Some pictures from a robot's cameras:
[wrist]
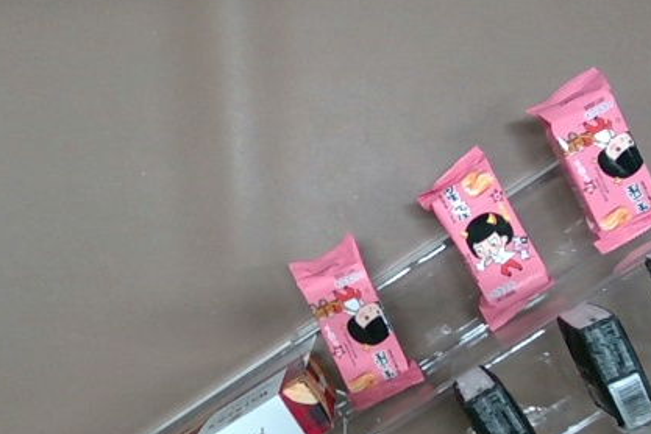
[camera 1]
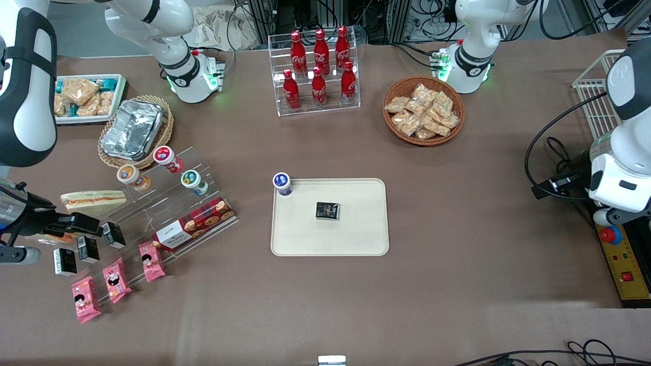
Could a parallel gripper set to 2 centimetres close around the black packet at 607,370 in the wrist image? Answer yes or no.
No
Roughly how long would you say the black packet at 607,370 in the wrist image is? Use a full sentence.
Lengthwise, the black packet at 607,370 in the wrist image comes in at around 8.1 centimetres.
